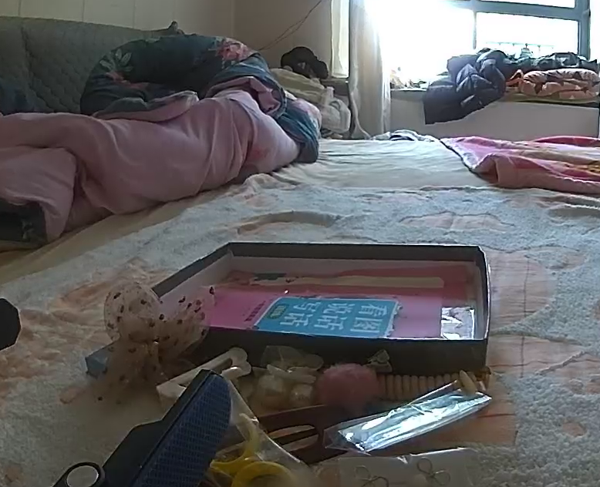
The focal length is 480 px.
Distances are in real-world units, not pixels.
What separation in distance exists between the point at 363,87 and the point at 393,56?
0.554 m

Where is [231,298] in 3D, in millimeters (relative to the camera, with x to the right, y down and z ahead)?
(-73, 57, 492)

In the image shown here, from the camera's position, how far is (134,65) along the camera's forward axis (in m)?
1.351

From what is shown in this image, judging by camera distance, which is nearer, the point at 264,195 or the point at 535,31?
the point at 264,195

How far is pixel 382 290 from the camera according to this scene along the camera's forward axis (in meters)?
0.485

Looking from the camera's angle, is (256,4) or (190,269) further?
(256,4)

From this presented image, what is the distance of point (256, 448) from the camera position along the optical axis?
0.234 m

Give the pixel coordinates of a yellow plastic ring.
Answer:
(259, 485)

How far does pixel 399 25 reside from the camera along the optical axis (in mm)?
3175

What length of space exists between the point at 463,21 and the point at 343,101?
1.300 meters

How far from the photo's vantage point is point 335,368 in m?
0.289

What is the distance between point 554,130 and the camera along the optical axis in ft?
8.608

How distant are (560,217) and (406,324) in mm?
459

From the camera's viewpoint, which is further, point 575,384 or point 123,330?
point 123,330

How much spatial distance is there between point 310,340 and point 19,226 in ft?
2.361

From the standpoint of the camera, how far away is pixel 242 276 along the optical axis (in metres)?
0.566

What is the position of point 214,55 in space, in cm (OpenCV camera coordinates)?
(-32.0, -63.2, 152.1)

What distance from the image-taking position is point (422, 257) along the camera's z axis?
50.6cm
